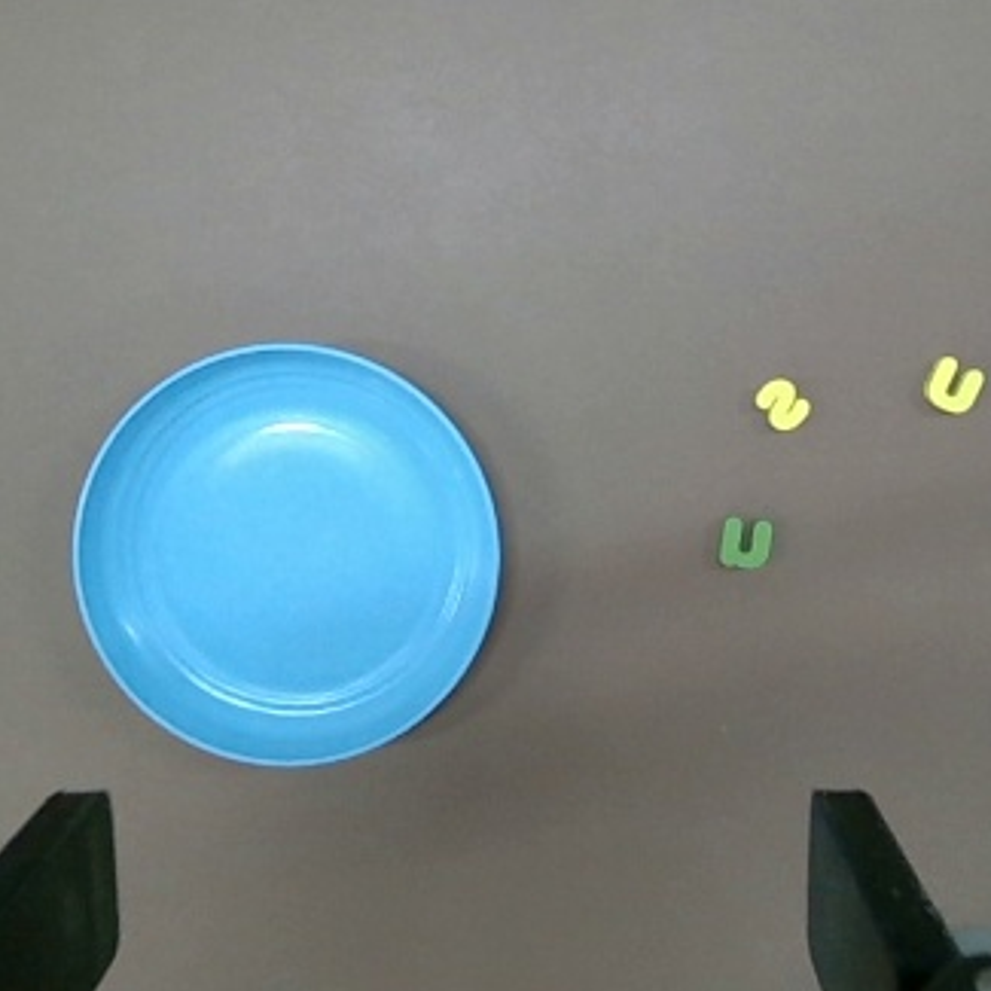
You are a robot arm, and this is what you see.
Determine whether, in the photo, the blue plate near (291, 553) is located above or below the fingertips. The blue plate near (291, 553) appears above the fingertips in the photo.
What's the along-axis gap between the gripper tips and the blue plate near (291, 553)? Something like 15.7 inches.
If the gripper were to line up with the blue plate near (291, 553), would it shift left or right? The blue plate near (291, 553)? left.
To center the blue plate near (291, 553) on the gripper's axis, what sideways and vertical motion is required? Move 4.3 inches to the left and 2.4 inches down.
